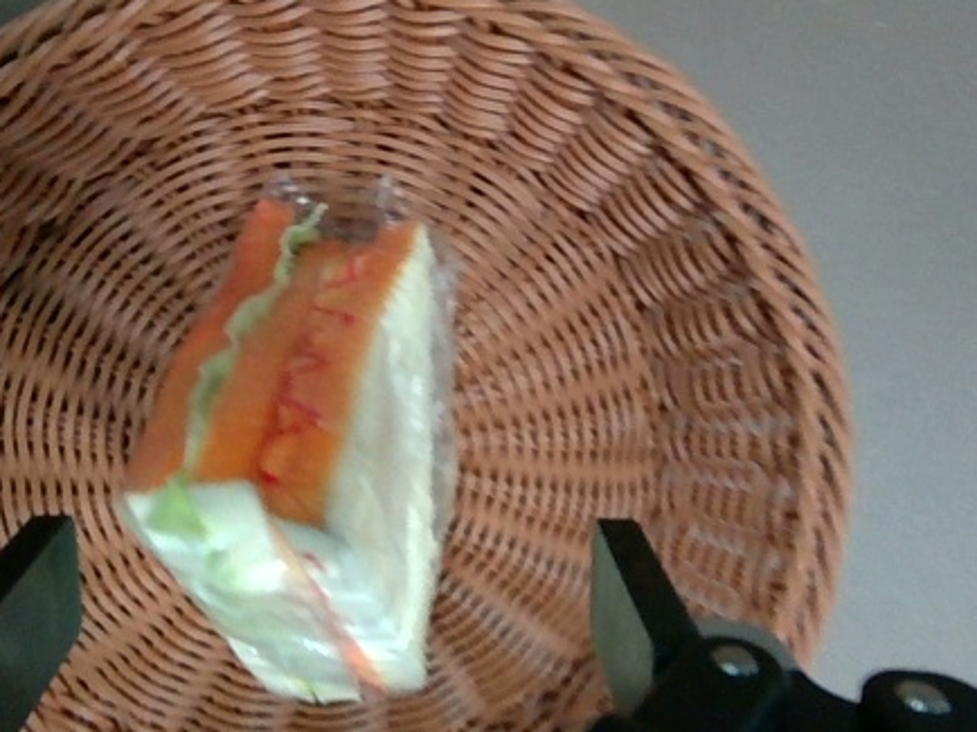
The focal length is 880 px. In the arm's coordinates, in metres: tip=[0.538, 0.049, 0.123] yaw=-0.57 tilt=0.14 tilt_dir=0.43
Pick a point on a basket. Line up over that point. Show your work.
Basket: at (7, 264)
Where the gripper would land: (342, 534)
Gap right in the picture: about -0.098 m
Gap up in the picture: about 0.047 m
Picture right, in the arm's axes = (cos(yaw), sin(yaw)) = (cos(-0.57), sin(-0.57)) = (0.842, -0.540)
Picture up, in the arm's axes = (-sin(yaw), cos(yaw)) = (0.540, 0.842)
Move = gap right * picture right + gap up * picture up = -0.098 * (0.842, -0.540) + 0.047 * (0.540, 0.842) = (-0.057, 0.092) m
New position = tip + move = (0.538, 0.049) + (-0.057, 0.092) = (0.481, 0.141) m
Distance to move = sqrt((-0.057)^2 + 0.092^2) = 0.108 m
Lined up before moving (within 0.02 m)? 0.108 >= 0.02, so no
